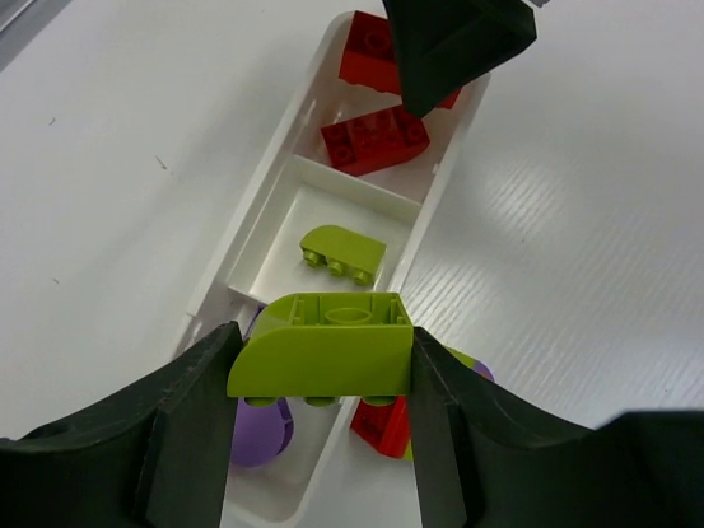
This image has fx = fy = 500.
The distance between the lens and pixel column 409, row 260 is 10 inches.
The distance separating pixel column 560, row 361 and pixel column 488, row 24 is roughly 8 inches.
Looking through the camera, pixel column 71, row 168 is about 14 inches away.
